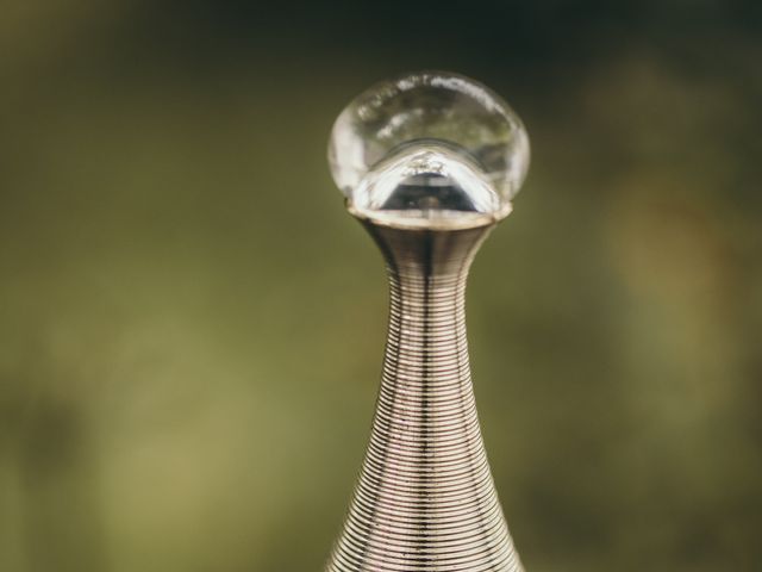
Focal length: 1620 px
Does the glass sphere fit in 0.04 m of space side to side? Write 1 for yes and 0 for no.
1

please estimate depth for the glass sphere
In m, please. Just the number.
0.205

